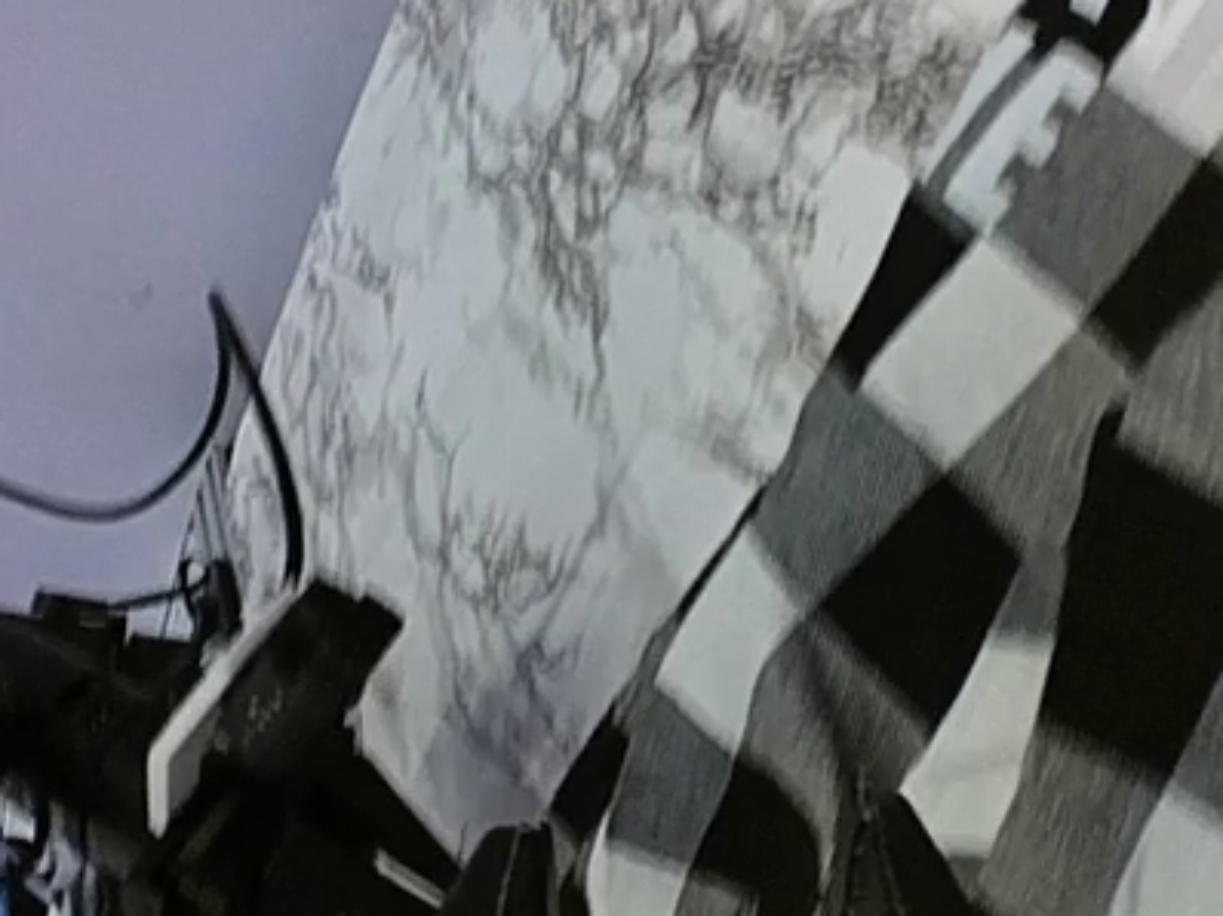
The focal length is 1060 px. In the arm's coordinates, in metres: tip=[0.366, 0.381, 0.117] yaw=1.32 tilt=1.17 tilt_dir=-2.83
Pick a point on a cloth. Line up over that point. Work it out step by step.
Cloth: pixel (1206, 539)
Spot straight below the gripper: (1074, 813)
Gap right in the image ≈ 0.027 m
Gap up in the image ≈ 0.036 m
Image right, in the arm's axes = (cos(yaw), sin(yaw)) = (cos(1.32), sin(1.32)) = (0.248, 0.969)
Image up, in the arm's axes = (-sin(yaw), cos(yaw)) = (-0.969, 0.248)
Move = gap right × image right + gap up × image up = 0.027 × (0.248, 0.969) + 0.036 × (-0.969, 0.248) = (-0.028, 0.035) m
Target = tip + move = (0.366, 0.381) + (-0.028, 0.035) = (0.338, 0.416) m
Distance to move = √((-0.028)² + 0.035²) = 0.045 m
Already lined up (within 0.02 m)? 0.045 ≥ 0.02, so no
